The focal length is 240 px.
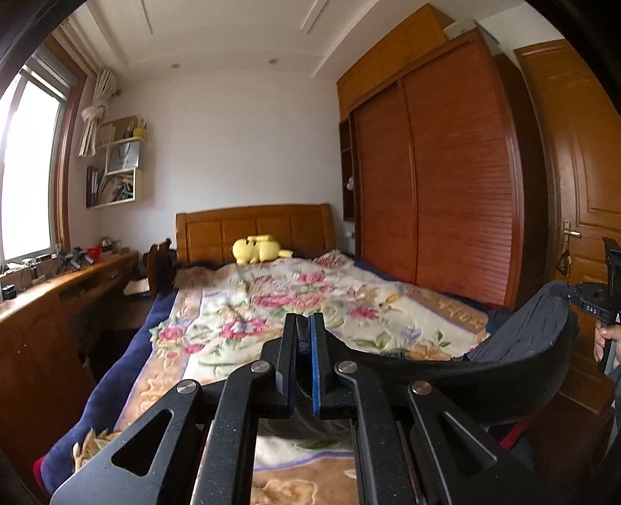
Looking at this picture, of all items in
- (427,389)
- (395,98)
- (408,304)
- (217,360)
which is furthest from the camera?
(395,98)

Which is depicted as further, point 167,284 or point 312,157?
point 312,157

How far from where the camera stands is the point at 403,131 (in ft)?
4.037

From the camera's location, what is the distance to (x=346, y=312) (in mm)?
1008

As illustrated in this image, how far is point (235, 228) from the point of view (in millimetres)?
1876

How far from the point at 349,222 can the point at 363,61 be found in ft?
4.951

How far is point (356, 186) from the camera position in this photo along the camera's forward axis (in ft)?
5.940

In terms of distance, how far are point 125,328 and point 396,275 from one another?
1.678 m

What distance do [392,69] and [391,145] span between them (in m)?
0.589

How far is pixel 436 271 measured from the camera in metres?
1.150

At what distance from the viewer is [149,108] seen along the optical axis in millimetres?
1488

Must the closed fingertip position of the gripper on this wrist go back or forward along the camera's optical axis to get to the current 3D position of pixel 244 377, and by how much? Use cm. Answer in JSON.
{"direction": "back", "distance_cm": 5.5}

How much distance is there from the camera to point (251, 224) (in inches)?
75.32

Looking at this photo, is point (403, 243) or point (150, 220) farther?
point (150, 220)

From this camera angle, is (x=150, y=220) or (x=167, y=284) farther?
(x=150, y=220)

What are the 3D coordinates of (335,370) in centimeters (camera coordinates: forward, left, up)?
(8.1, -1.1, -4.0)

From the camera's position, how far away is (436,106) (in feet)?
3.080

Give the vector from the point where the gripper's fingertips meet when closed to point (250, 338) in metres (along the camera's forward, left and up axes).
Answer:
(0.695, 0.199, -0.243)

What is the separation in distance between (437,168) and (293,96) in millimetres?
1554

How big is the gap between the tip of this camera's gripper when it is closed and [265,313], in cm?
95.2

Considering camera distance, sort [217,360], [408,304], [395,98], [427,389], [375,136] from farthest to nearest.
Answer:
[375,136]
[395,98]
[408,304]
[217,360]
[427,389]

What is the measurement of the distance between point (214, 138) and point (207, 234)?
83.2cm

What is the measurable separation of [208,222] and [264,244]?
1.724ft

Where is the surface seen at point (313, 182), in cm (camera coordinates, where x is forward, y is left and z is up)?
(205.3, -7.1, 70.7)

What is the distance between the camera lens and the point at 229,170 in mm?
1837

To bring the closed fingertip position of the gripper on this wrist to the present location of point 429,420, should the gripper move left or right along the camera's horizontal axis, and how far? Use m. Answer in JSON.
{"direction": "right", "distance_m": 0.038}

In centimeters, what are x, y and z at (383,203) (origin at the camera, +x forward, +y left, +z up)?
(154.9, -53.9, 40.4)
